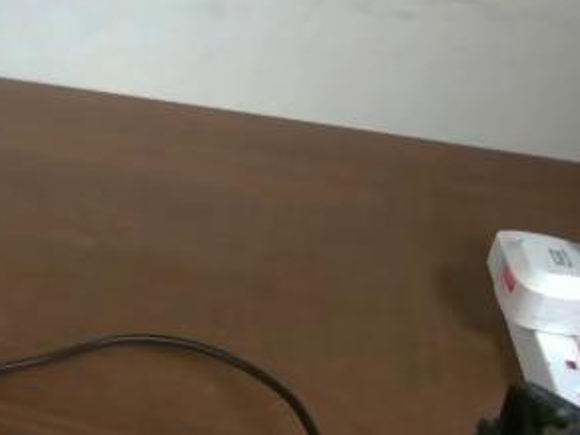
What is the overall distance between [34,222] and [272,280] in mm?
164

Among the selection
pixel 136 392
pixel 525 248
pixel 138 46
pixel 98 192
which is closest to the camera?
pixel 136 392

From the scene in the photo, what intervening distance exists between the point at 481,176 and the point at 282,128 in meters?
0.18

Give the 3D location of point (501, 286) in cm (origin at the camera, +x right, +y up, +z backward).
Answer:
(11.8, -3.8, -39.5)

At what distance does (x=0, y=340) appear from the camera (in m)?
0.33

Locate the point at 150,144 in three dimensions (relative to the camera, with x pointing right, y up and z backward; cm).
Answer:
(-12.1, 6.3, -54.6)

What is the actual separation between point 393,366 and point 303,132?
296 mm

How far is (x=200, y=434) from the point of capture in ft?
1.00

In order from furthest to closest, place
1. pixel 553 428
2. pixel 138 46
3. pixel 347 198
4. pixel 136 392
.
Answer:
pixel 138 46
pixel 347 198
pixel 136 392
pixel 553 428

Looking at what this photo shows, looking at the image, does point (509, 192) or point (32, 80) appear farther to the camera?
point (32, 80)

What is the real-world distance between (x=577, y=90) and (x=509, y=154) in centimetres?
7.9

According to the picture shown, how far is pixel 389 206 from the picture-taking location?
1.696ft

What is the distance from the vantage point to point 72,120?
561mm

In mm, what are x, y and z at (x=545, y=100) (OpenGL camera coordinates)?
(229, 107, -621)

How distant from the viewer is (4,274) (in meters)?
0.37

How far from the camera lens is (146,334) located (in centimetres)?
35.0

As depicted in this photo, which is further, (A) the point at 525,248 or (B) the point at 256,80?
(B) the point at 256,80

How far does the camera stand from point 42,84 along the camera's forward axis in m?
0.62

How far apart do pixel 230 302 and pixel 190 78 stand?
0.30 metres

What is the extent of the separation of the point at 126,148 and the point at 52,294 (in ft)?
0.64

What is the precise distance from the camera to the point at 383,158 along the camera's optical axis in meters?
0.59

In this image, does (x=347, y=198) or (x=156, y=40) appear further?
(x=156, y=40)

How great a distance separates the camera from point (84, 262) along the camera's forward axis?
39.5 centimetres
